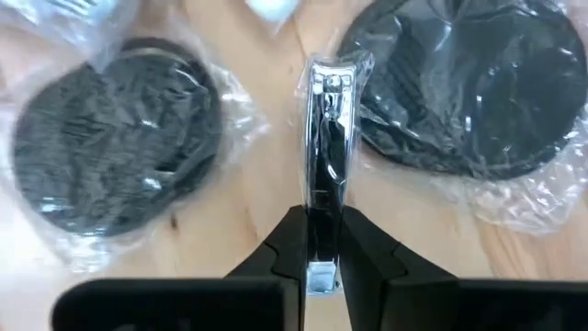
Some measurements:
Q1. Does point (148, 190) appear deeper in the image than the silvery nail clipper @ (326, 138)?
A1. yep

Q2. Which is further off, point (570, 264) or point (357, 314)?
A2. That would be point (570, 264).

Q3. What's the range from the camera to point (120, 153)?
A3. 0.120 m from the camera.

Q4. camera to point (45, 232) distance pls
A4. 0.132 m or so.

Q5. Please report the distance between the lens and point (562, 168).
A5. Maybe 0.119 m.

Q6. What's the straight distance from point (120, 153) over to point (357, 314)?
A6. 0.106 m or so.

